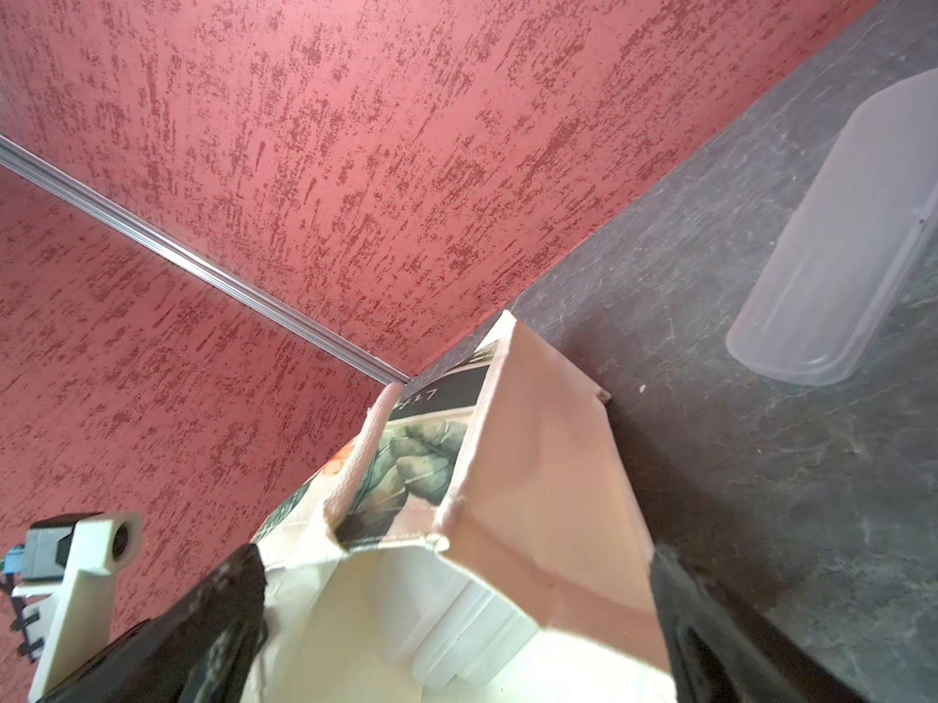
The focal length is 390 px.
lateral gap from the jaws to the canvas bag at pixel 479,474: 0.5 inches right
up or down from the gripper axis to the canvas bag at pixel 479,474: down
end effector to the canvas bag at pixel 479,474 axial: 2.9 inches
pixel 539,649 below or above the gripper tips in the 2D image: below
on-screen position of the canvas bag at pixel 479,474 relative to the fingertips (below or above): above
